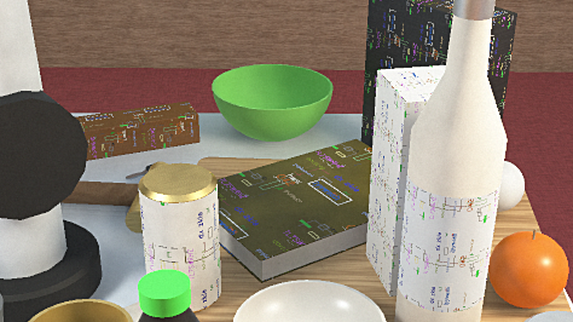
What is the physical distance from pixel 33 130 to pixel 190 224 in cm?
14.4

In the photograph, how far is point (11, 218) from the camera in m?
0.699

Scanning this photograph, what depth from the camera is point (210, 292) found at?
0.755m

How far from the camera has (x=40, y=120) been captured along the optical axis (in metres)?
0.682

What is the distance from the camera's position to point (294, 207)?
873 millimetres

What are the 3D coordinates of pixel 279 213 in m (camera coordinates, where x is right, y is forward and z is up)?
(-0.006, 0.863, -0.054)

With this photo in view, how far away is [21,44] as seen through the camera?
67.4 cm

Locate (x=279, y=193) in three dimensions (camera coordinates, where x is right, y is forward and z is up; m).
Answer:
(-0.007, 0.901, -0.034)

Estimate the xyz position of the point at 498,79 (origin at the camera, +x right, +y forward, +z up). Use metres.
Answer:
(0.231, 0.909, 0.089)

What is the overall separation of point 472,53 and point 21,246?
0.410 meters

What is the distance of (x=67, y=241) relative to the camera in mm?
800

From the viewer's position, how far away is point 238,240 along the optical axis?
0.818 metres

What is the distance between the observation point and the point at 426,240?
0.670 meters

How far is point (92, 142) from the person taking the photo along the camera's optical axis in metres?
1.013
